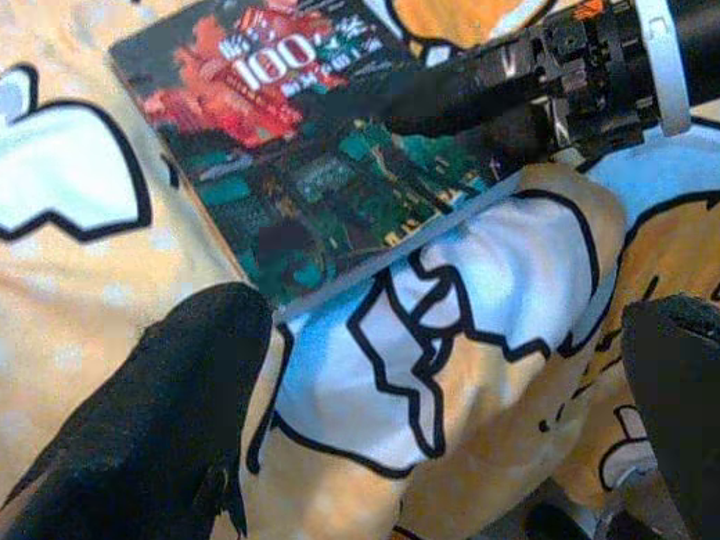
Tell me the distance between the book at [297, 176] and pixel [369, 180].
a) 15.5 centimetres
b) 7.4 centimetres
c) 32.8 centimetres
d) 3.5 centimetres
d) 3.5 centimetres

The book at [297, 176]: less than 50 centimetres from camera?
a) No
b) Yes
b) Yes

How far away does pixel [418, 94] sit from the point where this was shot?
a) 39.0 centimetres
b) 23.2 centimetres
b) 23.2 centimetres

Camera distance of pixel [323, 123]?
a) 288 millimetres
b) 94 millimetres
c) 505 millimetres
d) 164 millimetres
a) 288 millimetres

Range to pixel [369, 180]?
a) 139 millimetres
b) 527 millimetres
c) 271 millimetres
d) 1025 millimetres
c) 271 millimetres

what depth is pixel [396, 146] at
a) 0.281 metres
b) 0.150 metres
a) 0.281 metres

